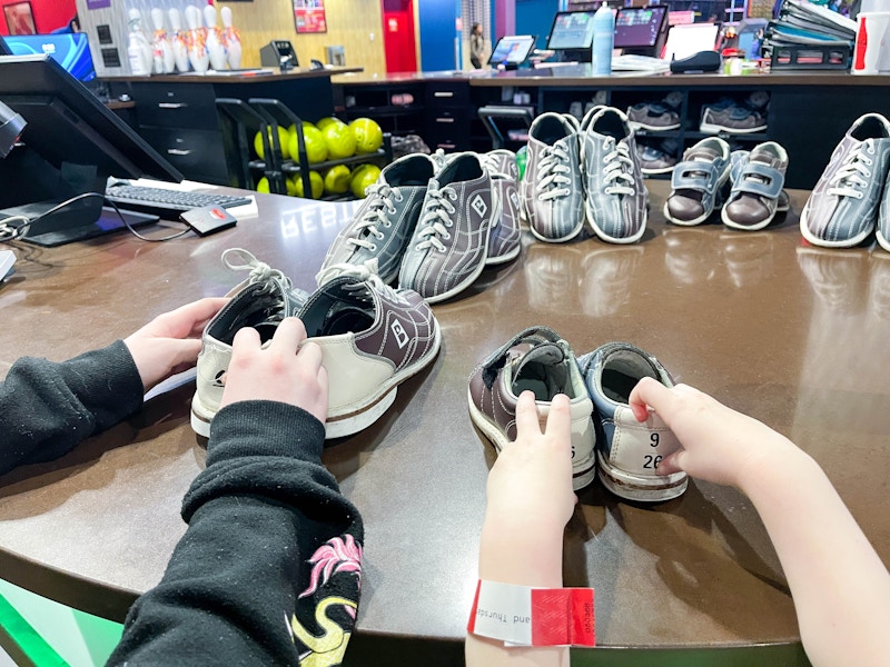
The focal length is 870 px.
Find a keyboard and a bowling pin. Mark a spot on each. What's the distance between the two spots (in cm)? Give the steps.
Keyboard: pixel (167, 200), depth ≈ 250.0 cm
Bowling pin: pixel (138, 45), depth ≈ 446.5 cm
Difference in the image plane ≈ 135.1 cm
Depth difference = 446.5 − 250.0 = 196.5 cm
Total distance = √(difference in the image plane² + depth difference²) = √(135.1² + 196.5²) = 238.5 cm
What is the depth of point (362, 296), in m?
1.79
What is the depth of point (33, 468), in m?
1.70
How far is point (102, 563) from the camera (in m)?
1.60
